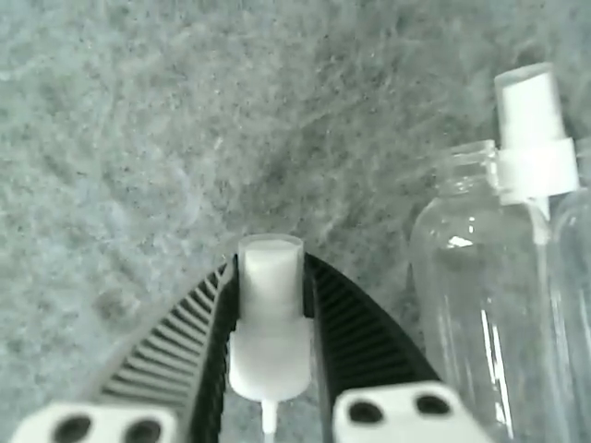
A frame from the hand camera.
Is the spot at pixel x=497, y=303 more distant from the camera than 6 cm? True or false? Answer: true
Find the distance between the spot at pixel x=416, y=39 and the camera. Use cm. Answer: The camera is 14.7 cm from the spot at pixel x=416, y=39.
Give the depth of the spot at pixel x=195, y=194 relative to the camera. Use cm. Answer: It's roughly 15.1 cm from the lens.
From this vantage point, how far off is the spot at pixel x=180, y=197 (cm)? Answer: 15.1 cm, roughly.
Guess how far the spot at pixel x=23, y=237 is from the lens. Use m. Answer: Maybe 0.153 m.
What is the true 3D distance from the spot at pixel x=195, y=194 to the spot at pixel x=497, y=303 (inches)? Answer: Close to 4.6 in.
